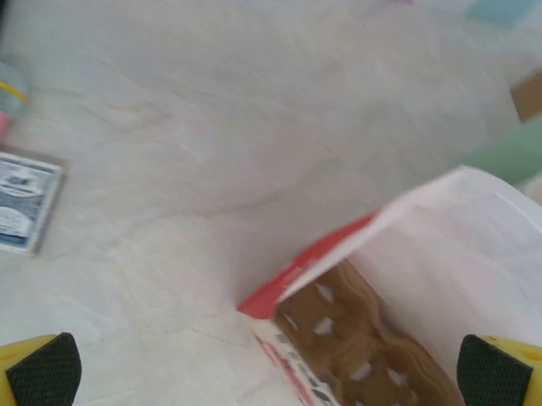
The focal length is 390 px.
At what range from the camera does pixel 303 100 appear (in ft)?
1.594

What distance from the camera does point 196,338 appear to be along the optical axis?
0.380m

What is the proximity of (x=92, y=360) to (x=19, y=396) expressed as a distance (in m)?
0.325

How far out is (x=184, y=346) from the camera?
14.78 inches

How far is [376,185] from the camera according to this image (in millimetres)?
477

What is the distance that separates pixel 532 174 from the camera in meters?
0.397

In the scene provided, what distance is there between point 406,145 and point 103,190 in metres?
0.371

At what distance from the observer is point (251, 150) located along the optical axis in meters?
0.450

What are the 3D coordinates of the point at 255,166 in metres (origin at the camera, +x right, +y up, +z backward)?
(-0.018, 0.042, -0.446)

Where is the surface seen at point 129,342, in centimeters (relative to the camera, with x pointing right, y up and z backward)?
(-13.6, -13.4, -36.5)

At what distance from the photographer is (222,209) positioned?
42.3 cm

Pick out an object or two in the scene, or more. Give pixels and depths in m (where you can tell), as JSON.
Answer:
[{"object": "card deck", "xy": [11, 199], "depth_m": 0.358}, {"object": "carrier", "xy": [370, 368]}]

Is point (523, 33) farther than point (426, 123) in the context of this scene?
Yes

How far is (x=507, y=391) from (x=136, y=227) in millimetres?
370

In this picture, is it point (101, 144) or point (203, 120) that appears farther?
point (203, 120)

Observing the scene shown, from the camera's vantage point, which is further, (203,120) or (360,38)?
(360,38)

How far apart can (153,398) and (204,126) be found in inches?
11.36

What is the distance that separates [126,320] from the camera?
370 millimetres
